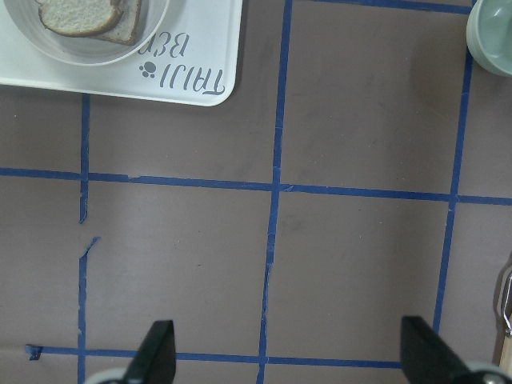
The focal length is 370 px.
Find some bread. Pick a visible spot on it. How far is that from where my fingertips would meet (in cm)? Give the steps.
Where the fingertips would meet: pixel (285, 326), depth ~ 16.0 cm
Bread: pixel (70, 18), depth ~ 41.7 cm
Forward = object depth - fingertip depth = 41.7 - 16.0 = 25.7 cm
Right of the fingertips ~ -22.3 cm
Down from the fingertips ~ -25.4 cm
Distance = sqrt(forward**2 + right**2 + down**2) = sqrt(25.7**2 + (-22.3)**2 + (-25.4)**2) = 42.5 cm
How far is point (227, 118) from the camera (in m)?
0.47
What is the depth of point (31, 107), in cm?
46.2
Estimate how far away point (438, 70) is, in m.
0.47
